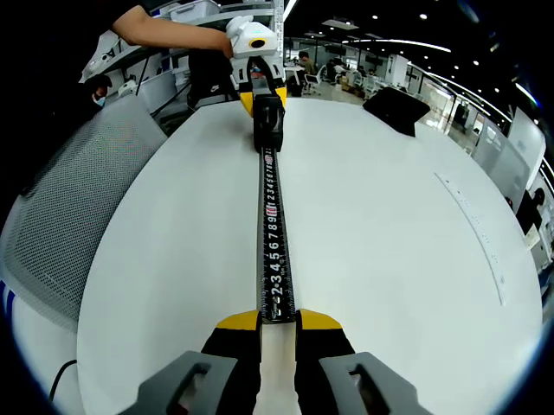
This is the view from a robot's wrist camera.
Who is nearer to the camera, the tape measure at (267, 121) or the blade at (274, 234)?
The blade
which is deeper the spot at (353, 183) or the spot at (354, 128)
The spot at (354, 128)
Is the spot at (401, 276) nearer the camera than the spot at (190, 207) is?
Yes
Work out which of the spot at (220, 290) and the spot at (163, 202) is closer to the camera.
The spot at (220, 290)
What is the distance between the camera and the spot at (374, 220)?
Around 18.1 centimeters
Q: distance between the blade at (274, 234) and the tape measure at (267, 121)?
Around 18.4 centimeters
I need the actual distance from the spot at (190, 207) to the spot at (374, 220), not the on-screen one.
Around 20.5 centimeters
